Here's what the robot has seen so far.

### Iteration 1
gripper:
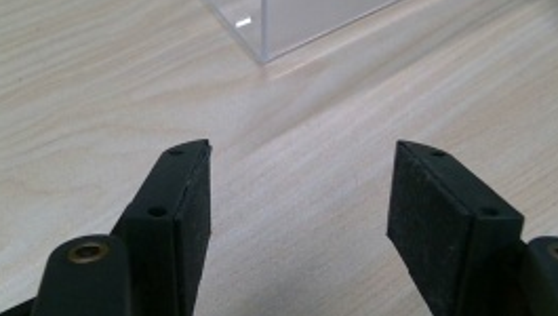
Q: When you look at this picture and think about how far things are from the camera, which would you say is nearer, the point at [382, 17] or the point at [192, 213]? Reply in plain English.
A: Going with the point at [192, 213].

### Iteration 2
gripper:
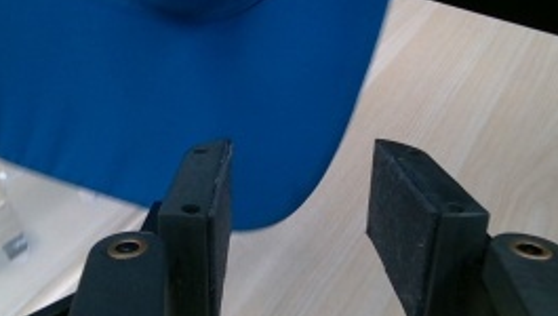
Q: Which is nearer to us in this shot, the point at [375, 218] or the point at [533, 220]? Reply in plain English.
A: The point at [375, 218], I think.
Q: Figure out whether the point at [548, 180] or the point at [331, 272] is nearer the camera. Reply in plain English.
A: The point at [331, 272] is nearer the lens.
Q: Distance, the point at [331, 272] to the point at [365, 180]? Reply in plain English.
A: Best guess: 6.6 cm.
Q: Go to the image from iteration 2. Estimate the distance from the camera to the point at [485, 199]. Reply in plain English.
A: Its depth is about 25.8 cm.

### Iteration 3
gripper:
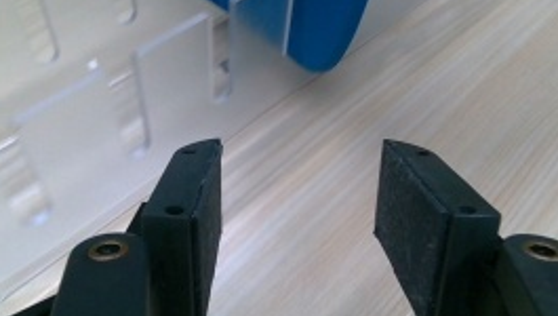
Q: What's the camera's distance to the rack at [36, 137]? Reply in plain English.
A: It's about 12.4 cm away.
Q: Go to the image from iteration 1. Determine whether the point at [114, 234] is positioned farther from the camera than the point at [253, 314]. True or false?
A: false
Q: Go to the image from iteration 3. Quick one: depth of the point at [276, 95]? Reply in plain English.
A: 21.1 cm or so.
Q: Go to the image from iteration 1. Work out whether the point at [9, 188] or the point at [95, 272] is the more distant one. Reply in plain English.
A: The more distant is the point at [9, 188].
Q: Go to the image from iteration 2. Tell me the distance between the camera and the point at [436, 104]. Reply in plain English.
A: It's 31.8 cm away.
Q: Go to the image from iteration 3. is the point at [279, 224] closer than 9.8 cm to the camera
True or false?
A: false
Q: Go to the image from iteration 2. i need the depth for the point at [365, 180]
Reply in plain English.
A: It's 26.8 cm away.
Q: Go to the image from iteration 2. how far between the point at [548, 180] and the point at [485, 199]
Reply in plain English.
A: It comes to 4.4 cm.
